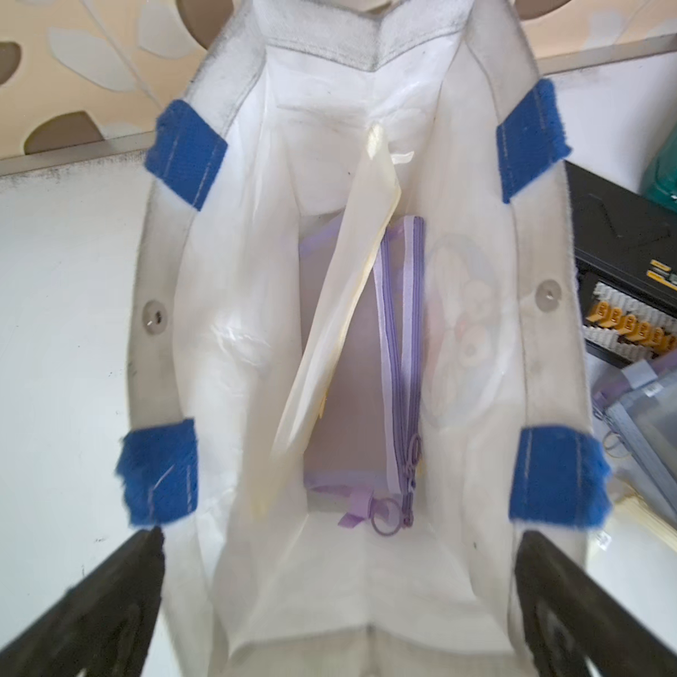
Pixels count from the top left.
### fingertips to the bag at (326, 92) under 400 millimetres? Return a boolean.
True

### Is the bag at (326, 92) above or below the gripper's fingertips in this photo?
Above

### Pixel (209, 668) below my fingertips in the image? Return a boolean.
True

